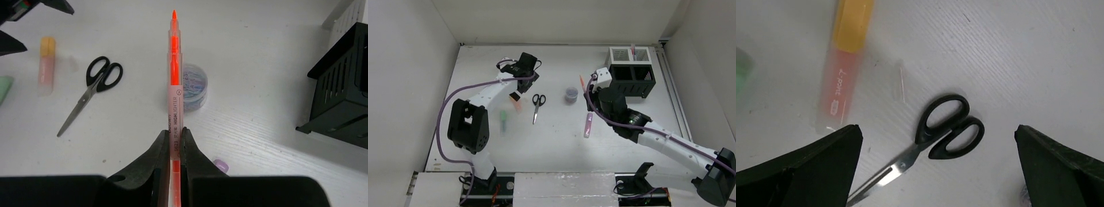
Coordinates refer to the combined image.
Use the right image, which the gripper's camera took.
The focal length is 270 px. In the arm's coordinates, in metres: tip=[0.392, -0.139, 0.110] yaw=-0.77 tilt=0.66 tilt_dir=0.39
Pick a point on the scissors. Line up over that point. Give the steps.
Scissors: at (933, 138)
Going straight down, the gripper lands at: (911, 89)
Error right in the image ~ 0.018 m
Error up in the image ~ -0.046 m
Image right, in the arm's axes = (cos(yaw), sin(yaw)) = (cos(-0.77), sin(-0.77)) = (0.718, -0.696)
Image up, in the arm's axes = (-sin(yaw), cos(yaw)) = (0.696, 0.718)
Move = error right * image right + error up * image up = 0.018 * (0.718, -0.696) + (-0.046) * (0.696, 0.718) = (-0.019, -0.046) m
Goal = tip + move = (0.392, -0.139) + (-0.019, -0.046) = (0.373, -0.185) m
Length of the move = sqrt((-0.019)**2 + (-0.046)**2) = 0.050 m
Lined up already (within 0.02 m)? 0.050 >= 0.02, so no
